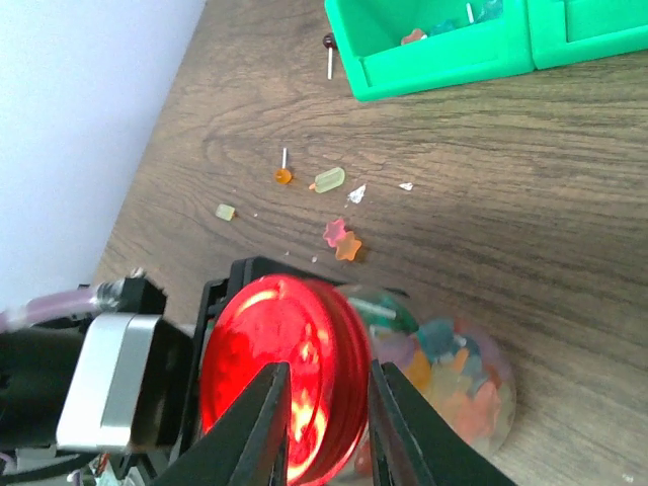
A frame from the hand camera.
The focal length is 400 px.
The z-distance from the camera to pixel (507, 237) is 0.212 metres.
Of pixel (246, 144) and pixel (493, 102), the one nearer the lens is pixel (493, 102).
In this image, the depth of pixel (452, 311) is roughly 0.222 metres.
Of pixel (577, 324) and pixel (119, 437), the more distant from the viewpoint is pixel (577, 324).
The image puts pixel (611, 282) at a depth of 0.175 metres.
